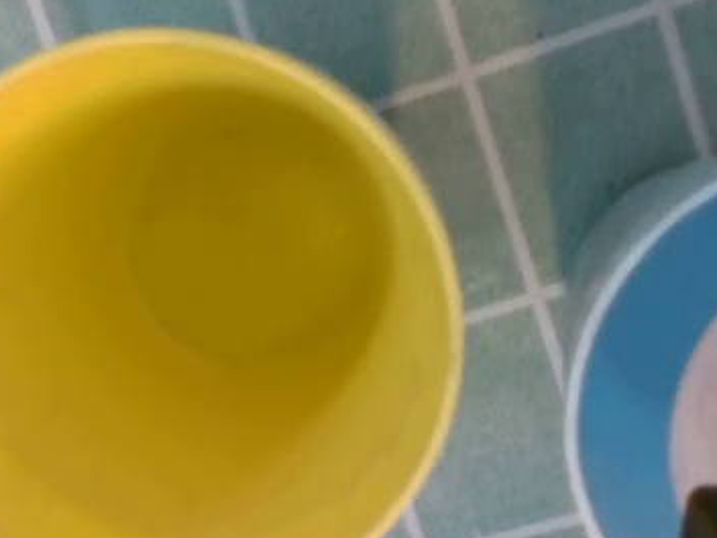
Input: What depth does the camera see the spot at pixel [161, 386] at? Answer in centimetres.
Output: 22.6
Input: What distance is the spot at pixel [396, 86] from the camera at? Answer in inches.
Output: 9.8
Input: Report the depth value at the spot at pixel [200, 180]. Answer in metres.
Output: 0.246
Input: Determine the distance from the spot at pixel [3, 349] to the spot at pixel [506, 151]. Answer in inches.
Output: 4.3
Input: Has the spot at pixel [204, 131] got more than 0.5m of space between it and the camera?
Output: no
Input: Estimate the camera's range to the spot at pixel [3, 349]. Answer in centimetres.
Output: 19.1
